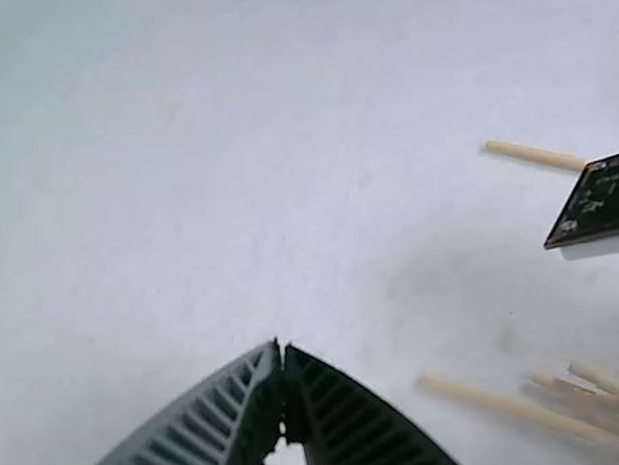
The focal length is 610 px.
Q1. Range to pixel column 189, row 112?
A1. 36.9 cm.

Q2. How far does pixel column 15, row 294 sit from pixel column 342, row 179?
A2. 16.9 cm.

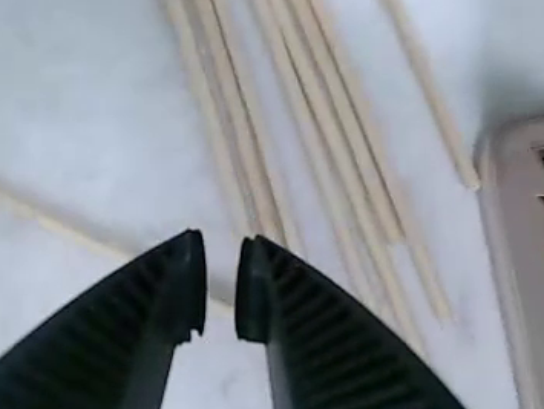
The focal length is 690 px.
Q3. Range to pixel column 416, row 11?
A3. 25.2 cm.

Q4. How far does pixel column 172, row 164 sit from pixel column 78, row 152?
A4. 3.1 cm.

